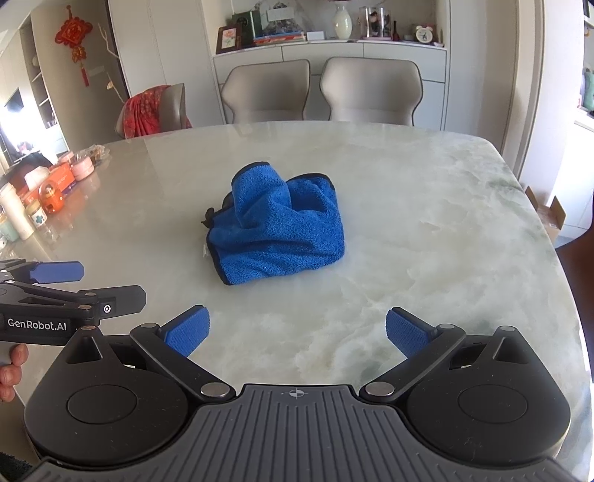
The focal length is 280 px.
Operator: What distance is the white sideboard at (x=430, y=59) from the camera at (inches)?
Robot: 40.5in
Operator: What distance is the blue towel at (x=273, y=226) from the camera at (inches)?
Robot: 12.7in
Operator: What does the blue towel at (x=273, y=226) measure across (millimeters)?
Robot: 186mm
